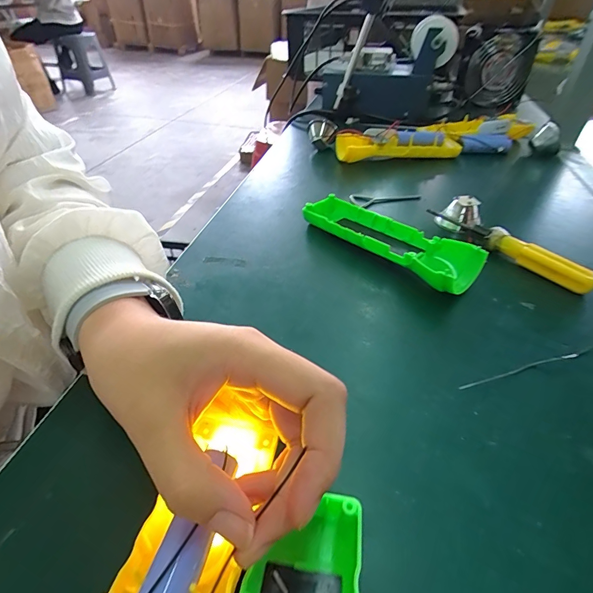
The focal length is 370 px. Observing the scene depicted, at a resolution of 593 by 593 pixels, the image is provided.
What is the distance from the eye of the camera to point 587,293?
28.2 cm

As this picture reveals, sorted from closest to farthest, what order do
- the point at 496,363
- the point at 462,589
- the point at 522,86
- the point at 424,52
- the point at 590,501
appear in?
the point at 462,589, the point at 590,501, the point at 496,363, the point at 424,52, the point at 522,86

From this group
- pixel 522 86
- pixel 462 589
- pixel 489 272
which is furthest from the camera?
pixel 522 86

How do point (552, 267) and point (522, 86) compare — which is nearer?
point (552, 267)

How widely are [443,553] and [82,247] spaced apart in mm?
237

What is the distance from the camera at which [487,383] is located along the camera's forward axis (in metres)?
0.22

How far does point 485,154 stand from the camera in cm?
52.1

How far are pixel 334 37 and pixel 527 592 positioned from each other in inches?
39.25

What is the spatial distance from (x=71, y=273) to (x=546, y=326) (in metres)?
0.31

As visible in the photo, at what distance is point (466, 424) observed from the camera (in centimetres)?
20.2

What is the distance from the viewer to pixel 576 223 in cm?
39.3

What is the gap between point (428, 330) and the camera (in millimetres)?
259

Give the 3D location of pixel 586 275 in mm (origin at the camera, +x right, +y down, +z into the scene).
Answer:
(217, -16, 278)

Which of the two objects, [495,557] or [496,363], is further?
[496,363]

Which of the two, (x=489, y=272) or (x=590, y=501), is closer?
(x=590, y=501)

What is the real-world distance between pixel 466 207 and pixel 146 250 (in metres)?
0.28

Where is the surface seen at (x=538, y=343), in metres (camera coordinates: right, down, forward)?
(0.161, 0.031, 0.247)

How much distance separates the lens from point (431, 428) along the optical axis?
20.1 cm

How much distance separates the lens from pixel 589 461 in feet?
0.61

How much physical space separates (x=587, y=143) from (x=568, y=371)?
0.86 metres

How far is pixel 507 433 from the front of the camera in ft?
0.65

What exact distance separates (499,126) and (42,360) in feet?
1.98

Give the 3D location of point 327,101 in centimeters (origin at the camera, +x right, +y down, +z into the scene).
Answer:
(5.4, -33.9, 64.7)
